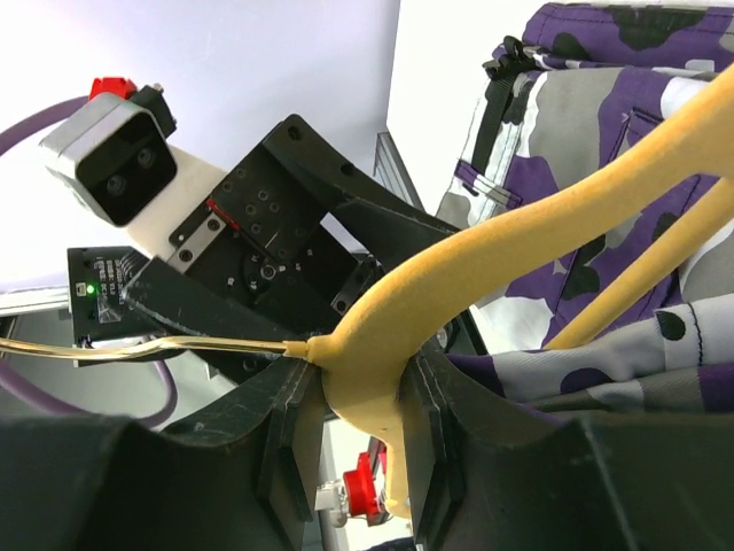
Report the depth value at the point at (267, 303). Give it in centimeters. 22.5
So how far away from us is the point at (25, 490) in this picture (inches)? 1.2
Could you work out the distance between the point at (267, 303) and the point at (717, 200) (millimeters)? 181
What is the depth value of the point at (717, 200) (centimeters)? 11.4
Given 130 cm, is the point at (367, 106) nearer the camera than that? yes
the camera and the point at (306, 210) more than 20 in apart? no
